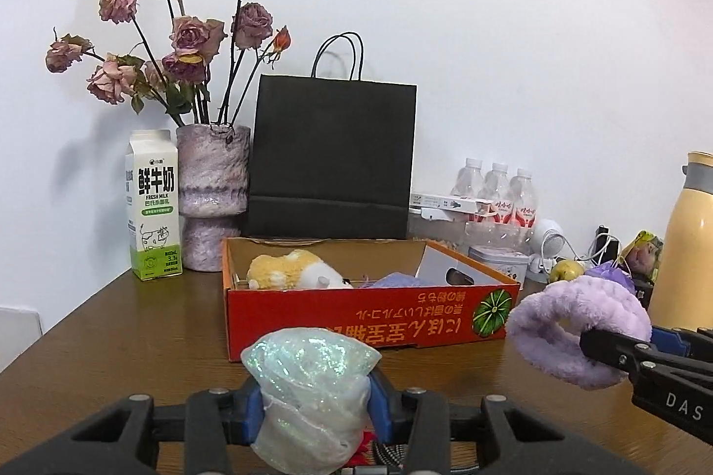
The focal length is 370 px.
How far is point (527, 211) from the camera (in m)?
0.634
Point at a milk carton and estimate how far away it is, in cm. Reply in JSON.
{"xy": [154, 225], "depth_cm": 50.9}
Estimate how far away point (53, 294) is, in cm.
69.5
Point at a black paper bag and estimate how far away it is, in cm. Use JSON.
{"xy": [333, 159], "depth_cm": 54.0}
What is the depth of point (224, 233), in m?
0.572
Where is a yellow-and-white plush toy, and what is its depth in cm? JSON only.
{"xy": [294, 276], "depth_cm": 46.3}
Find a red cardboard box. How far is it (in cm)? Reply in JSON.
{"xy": [370, 314], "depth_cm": 33.6}
